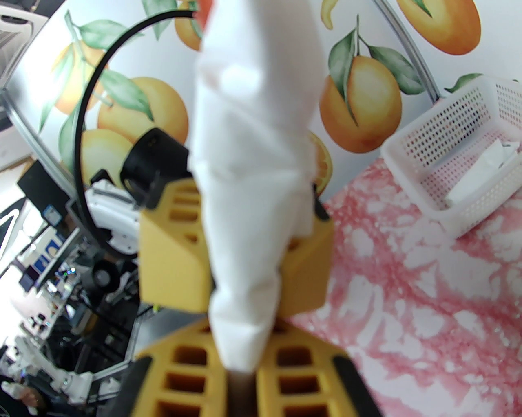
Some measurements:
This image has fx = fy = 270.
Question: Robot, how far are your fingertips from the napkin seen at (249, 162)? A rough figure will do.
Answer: I'd put it at 7 centimetres.

